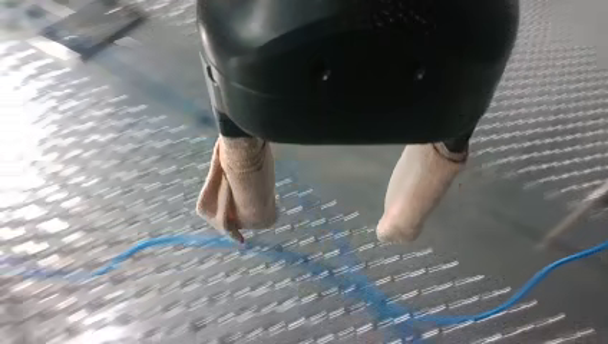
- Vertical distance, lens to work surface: 27.3 centimeters
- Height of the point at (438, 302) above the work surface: 0.0 centimeters
